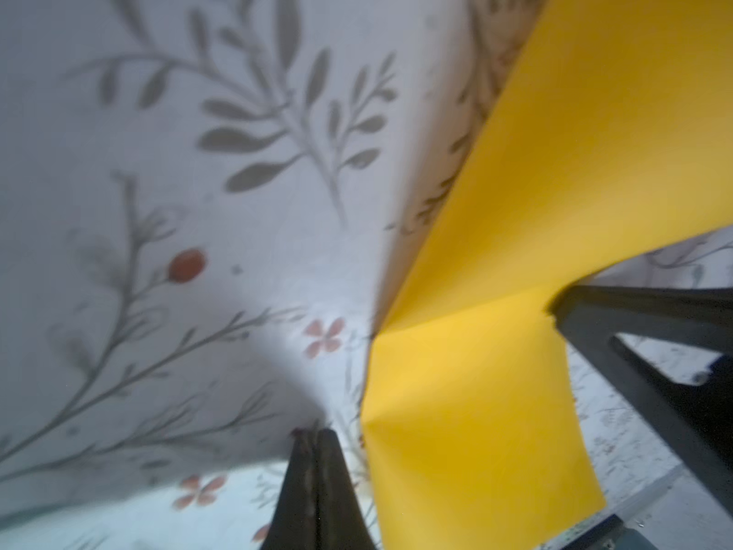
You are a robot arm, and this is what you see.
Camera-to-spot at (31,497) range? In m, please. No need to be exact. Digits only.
0.06
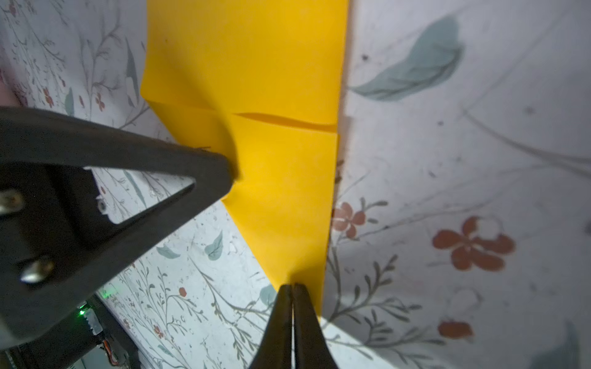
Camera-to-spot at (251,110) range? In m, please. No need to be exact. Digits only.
0.08
